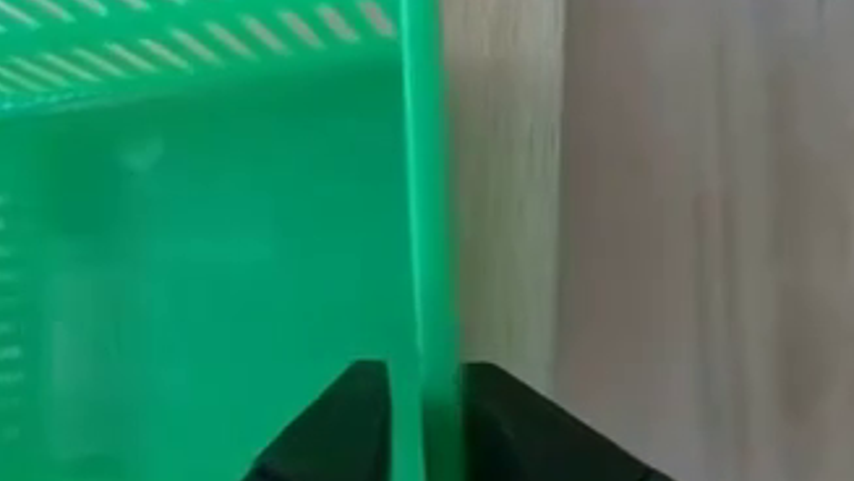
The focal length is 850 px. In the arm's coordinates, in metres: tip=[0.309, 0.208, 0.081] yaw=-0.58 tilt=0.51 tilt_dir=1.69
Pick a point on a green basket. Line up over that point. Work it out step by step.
Green basket: at (22, 179)
Spot straight below the gripper: (543, 352)
Error right in the image ≈ -0.105 m
Error up in the image ≈ 0.039 m
Image right, in the arm's axes = (cos(yaw), sin(yaw)) = (cos(-0.58), sin(-0.58)) = (0.836, -0.548)
Image up, in the arm's axes = (-sin(yaw), cos(yaw)) = (0.548, 0.836)
Move = error right · image right + error up · image up = -0.105 · (0.836, -0.548) + 0.039 · (0.548, 0.836) = (-0.066, 0.090) m
Goal = tip + move = (0.309, 0.208) + (-0.066, 0.090) = (0.243, 0.298) m
Distance to move = √((-0.066)² + 0.090²) = 0.112 m
Lined up before moving (within 0.02 m)? 0.112 ≥ 0.02, so no
